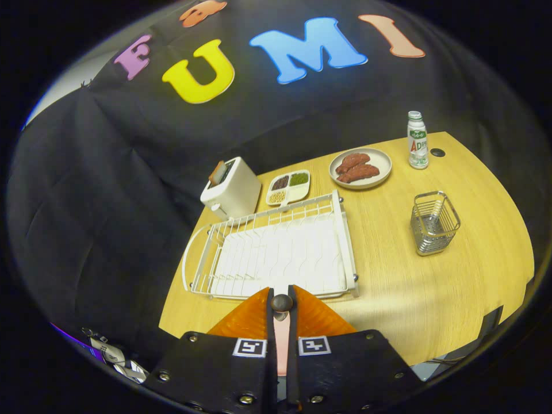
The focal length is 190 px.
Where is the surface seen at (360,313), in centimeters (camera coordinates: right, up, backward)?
(15.3, -22.1, -26.6)

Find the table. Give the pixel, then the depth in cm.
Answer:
[426, 305], 20.3 cm

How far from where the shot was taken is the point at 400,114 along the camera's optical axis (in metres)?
0.53

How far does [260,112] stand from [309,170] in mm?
317

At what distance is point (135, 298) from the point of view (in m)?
0.65

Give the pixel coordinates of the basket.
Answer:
(434, 226)

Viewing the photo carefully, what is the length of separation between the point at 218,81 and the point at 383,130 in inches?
26.18

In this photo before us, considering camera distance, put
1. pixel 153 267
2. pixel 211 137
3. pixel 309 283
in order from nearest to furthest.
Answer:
pixel 309 283 → pixel 211 137 → pixel 153 267

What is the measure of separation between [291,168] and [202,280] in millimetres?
579

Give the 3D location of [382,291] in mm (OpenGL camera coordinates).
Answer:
(196, -178, -274)

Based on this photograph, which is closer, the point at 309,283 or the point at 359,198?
the point at 309,283

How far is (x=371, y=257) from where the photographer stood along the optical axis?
0.34m

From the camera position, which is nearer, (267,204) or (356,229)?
(356,229)

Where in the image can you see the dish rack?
(347,241)

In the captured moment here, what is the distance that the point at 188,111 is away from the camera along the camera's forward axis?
625 millimetres

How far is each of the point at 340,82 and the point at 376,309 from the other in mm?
760

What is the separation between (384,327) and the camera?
0.22 metres

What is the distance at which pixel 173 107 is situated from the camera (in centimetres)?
60.7

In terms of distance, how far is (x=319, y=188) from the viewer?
0.58 meters

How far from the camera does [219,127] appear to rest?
685 millimetres
